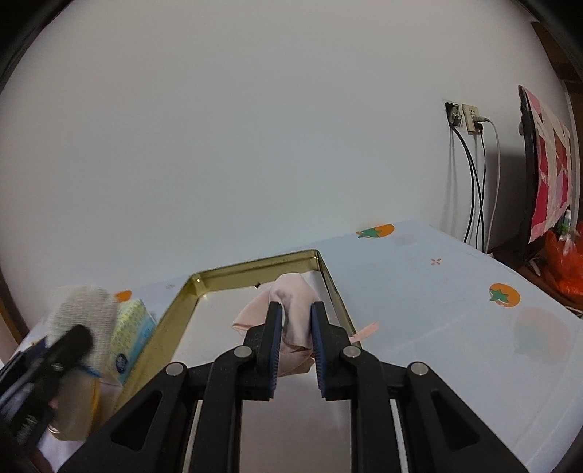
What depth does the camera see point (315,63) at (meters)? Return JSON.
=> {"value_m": 0.327}
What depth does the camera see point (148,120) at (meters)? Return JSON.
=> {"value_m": 0.311}
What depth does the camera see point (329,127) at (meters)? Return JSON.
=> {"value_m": 0.385}
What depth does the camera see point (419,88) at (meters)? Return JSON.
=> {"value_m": 0.370}
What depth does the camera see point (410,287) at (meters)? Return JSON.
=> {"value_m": 0.253}
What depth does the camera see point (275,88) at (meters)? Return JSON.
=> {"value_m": 0.339}
